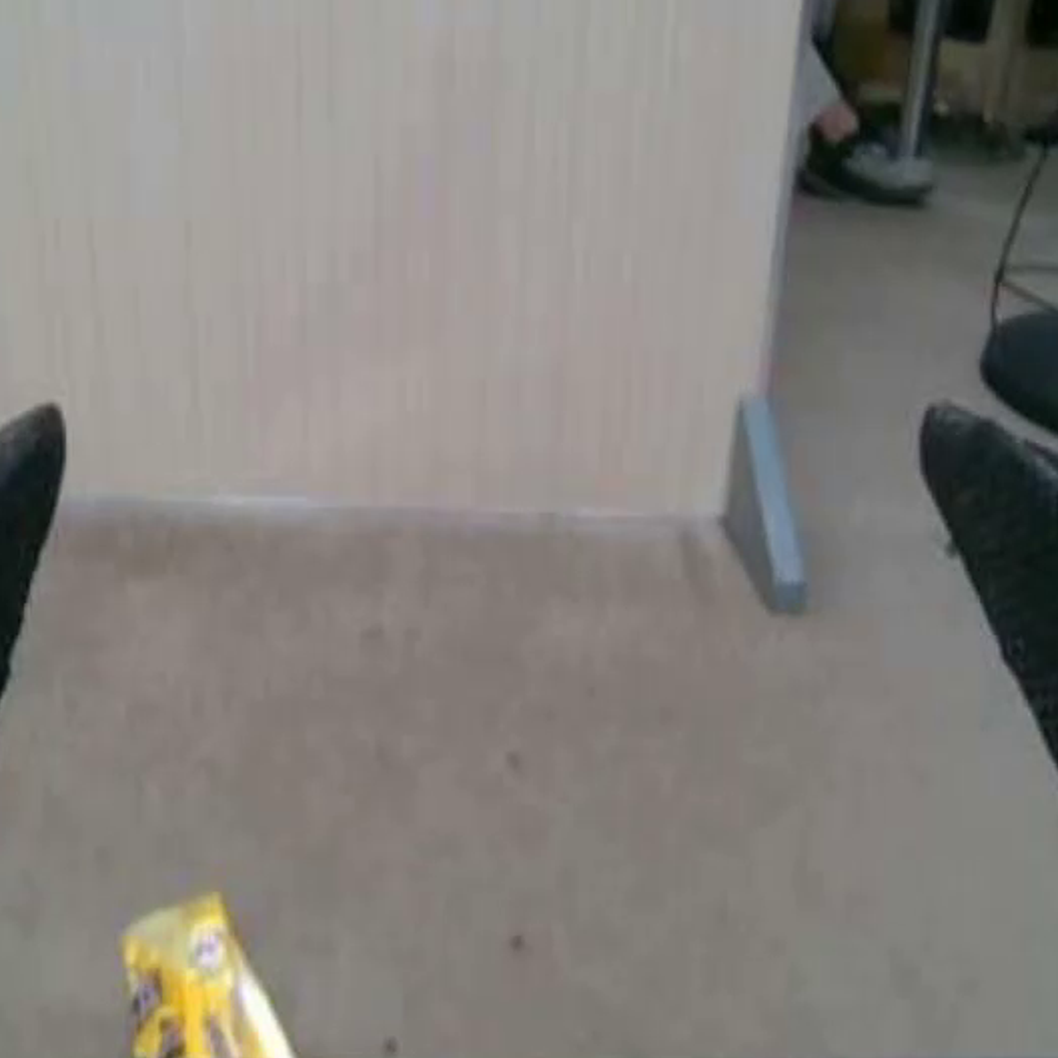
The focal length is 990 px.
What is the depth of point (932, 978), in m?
0.588
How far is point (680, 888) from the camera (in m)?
0.640
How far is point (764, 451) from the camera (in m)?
0.963
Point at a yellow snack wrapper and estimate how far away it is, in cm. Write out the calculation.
Location: (199, 1004)
Opposite edges: (130, 992), (256, 979)
Size in the image = √((256 − 130)² + (992 − 979)²) = 127 px
True size ≈ 6.9 cm
Depth = focal length × true size / size in the image = 990 × 6.9 / 127 = 53.8 cm
